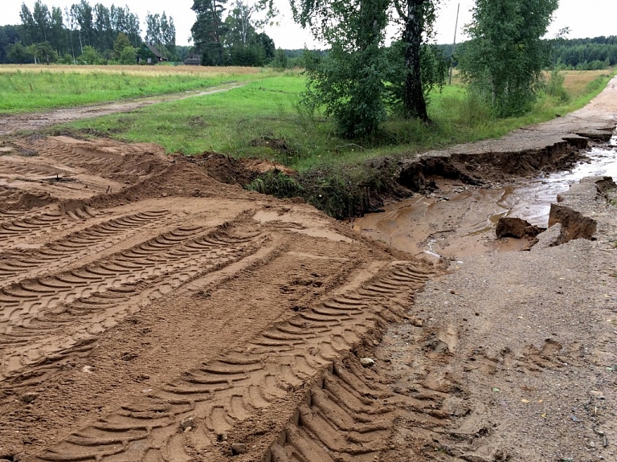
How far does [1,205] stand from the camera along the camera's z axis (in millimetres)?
7047

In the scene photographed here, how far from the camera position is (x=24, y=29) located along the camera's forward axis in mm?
77312

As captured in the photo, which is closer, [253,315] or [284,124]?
[253,315]

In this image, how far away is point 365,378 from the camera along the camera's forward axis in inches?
155

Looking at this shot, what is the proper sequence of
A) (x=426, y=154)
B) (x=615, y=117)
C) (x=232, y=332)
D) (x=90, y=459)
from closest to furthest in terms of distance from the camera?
(x=90, y=459), (x=232, y=332), (x=426, y=154), (x=615, y=117)

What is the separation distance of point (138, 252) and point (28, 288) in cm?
132

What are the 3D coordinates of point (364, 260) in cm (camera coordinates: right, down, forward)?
(74, 39, 625)

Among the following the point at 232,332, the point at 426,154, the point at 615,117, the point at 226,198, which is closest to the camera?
the point at 232,332

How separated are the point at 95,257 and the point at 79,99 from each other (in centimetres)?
1584

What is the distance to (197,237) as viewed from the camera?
6.46 m

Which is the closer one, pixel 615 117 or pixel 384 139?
pixel 384 139

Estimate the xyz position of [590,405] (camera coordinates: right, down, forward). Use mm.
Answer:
(2108, 1302, 3516)

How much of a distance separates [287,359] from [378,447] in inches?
42.9

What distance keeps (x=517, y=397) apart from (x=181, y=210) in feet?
18.2

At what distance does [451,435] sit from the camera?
10.9 ft

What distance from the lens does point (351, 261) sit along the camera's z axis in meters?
6.14

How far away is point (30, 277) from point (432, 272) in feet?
15.7

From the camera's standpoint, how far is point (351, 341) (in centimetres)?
435

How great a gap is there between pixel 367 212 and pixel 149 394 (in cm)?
708

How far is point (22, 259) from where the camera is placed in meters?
5.54

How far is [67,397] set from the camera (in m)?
3.34

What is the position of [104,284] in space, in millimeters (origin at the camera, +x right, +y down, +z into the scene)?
(-2211, 576, 5113)

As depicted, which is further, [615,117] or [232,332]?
[615,117]
